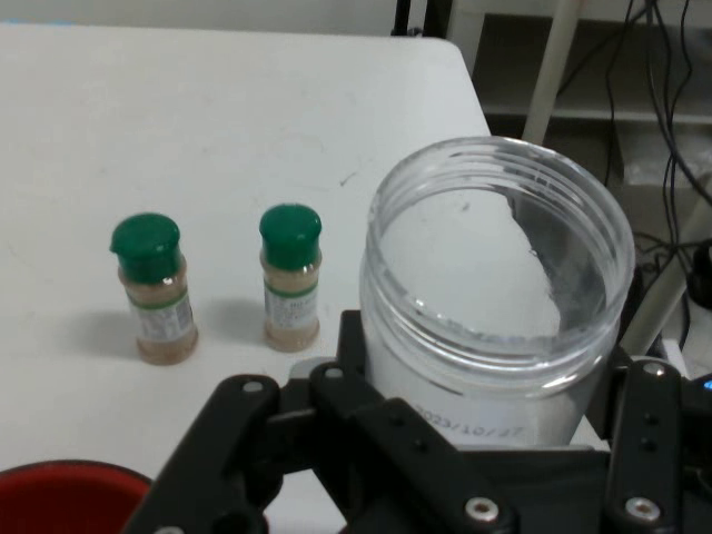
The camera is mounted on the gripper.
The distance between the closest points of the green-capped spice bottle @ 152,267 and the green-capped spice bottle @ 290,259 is 4 centimetres.
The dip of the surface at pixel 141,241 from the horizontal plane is 5°.
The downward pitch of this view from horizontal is 46°.
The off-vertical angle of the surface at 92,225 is 90°.
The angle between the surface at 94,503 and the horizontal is 70°.
